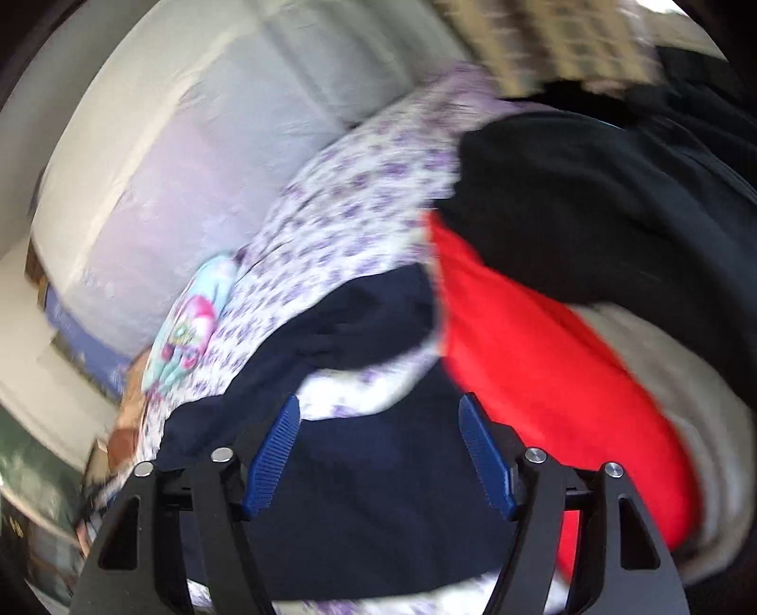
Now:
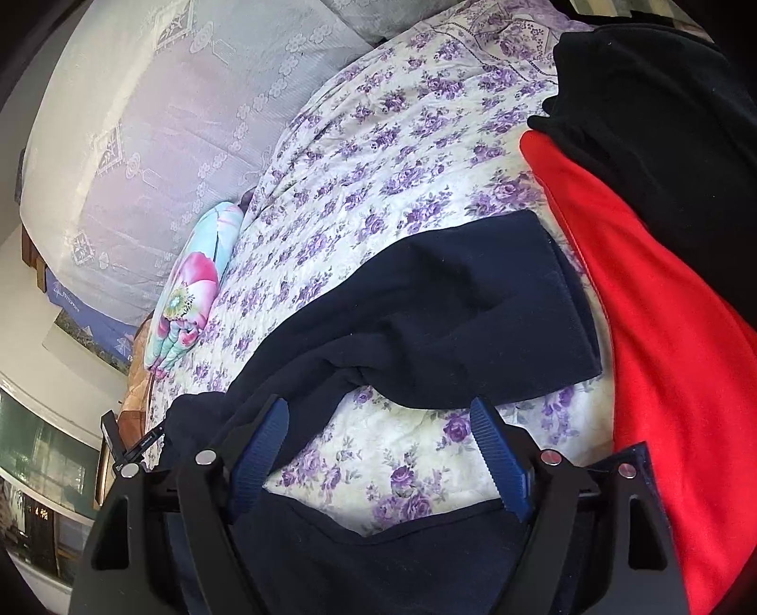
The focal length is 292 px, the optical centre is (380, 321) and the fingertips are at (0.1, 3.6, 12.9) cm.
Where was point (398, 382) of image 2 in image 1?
[342, 365]
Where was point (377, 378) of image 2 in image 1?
[326, 359]
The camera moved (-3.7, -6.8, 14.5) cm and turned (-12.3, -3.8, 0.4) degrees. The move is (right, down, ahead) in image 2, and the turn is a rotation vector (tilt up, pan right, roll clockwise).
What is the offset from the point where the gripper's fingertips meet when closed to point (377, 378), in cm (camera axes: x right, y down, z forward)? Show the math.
Same point in image 1: (326, 359)
Lens distortion: small
With the camera's turn undone = (326, 359) rotated by (12.3, 3.8, -0.4) degrees = (346, 296)
Parallax in y = 296 - 378 = -82 px
Pixels from centre = 296 - 321 = -25 px
Depth = (focal length · move down - pixels from centre · move ahead) / parallax = (292 · (-6.8) - (-25) · 14.5) / (-82) = (-1985.6 - (-362.5)) / (-82) = -1623.1 / (-82) = 19.8 cm
Right of the camera = (x - centre x) · depth / focal length = (377 - 380) · 19.8 / 292 = -0.2 cm
Down from the camera = (y - centre y) · depth / focal length = (378 - 321) · 19.8 / 292 = 3.9 cm
From the fingertips = (right, down, depth) - fingertips = (-0.2, 3.9, 19.8) - (0.1, 3.6, 12.9) = (-0.3, 0.3, 6.9) cm
Between the fingers? no
